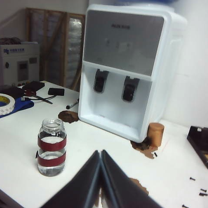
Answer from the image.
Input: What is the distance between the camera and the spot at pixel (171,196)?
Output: 0.445 m.
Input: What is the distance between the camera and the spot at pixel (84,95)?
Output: 0.679 m.
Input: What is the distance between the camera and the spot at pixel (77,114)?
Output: 0.753 m.
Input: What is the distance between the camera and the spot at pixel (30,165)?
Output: 0.472 m.
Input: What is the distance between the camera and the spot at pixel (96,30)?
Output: 0.560 m.
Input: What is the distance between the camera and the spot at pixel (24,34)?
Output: 2.302 m.
